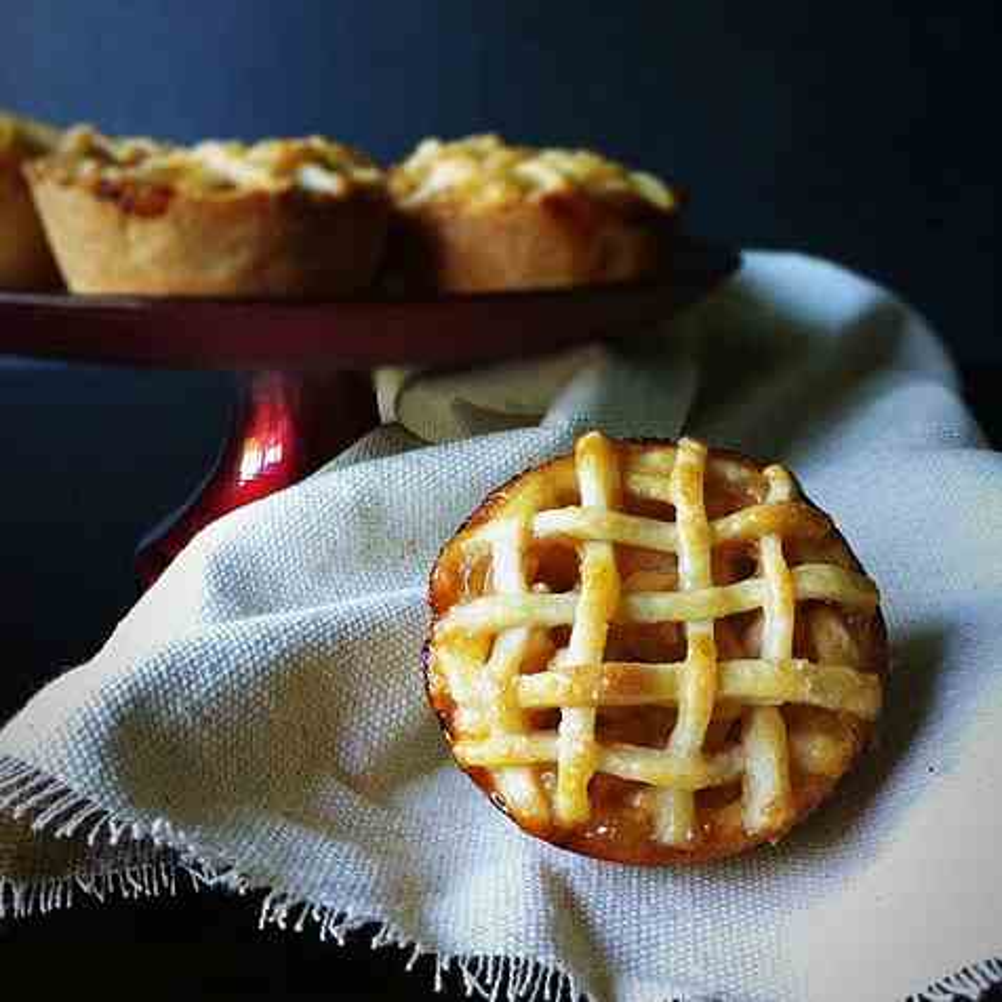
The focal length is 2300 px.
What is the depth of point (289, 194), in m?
0.577
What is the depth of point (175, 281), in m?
0.584
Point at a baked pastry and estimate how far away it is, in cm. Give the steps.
Location: (653, 651)
Opposite edges: (434, 613), (880, 689)
Size in the image = sqrt((880 - 434)^2 + (689 - 613)^2) = 452 px
Actual size ≈ 7.9 cm
Depth = focal length * actual size / size in the image = 2300 * 7.9 / 452 = 40.2 cm
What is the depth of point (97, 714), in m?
0.402
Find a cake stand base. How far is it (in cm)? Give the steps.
Location: (268, 449)
Opposite edges: (137, 563), (367, 373)
Size in the image = sqrt((367 - 137)^2 + (563 - 373)^2) = 298 px
Actual size ≈ 6.9 cm
Depth = focal length * actual size / size in the image = 2300 * 6.9 / 298 = 53.3 cm
